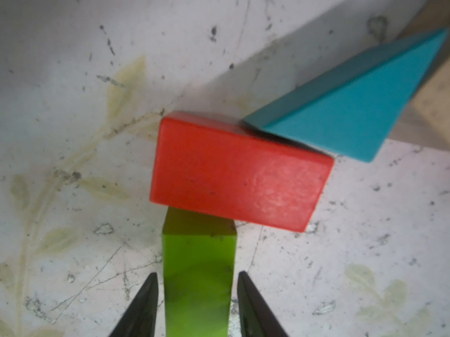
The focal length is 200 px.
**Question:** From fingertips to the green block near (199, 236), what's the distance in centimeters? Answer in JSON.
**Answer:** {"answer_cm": 3.4}

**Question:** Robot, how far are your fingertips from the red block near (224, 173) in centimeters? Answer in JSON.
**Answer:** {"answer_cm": 5.8}

